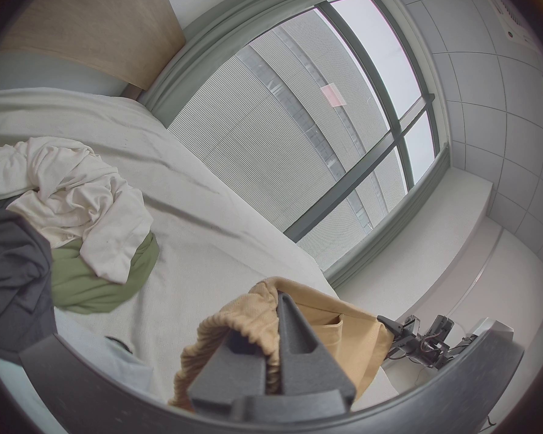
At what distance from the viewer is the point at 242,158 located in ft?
3.559

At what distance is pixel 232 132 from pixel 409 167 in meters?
2.067

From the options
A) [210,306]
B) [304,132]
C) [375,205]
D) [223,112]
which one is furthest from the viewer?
[375,205]

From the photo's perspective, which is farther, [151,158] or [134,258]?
[151,158]

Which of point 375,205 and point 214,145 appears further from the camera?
point 375,205

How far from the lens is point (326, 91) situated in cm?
98.9

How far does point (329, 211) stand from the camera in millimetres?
1411

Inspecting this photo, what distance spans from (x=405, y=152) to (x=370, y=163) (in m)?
0.676

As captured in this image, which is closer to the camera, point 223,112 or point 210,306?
point 210,306

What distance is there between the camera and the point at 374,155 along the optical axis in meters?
1.303

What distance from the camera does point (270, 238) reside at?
2.997 feet

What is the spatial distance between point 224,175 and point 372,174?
137.1 centimetres

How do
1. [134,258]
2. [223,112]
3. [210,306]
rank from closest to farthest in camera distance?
[134,258]
[210,306]
[223,112]

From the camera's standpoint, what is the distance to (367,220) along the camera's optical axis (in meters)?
1.620

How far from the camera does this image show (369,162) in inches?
51.55

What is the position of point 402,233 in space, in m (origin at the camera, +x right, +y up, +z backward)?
(1.706, -0.225, -1.704)

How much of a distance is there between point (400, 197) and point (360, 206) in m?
0.761

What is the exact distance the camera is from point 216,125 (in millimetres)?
923

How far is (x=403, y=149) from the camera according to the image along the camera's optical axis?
138.5cm

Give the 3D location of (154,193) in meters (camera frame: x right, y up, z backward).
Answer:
(-0.294, 0.057, -0.334)

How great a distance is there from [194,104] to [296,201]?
1098 millimetres

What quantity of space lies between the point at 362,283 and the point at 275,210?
4.771ft

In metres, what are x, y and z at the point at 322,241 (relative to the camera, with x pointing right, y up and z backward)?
(0.527, -0.251, -1.571)
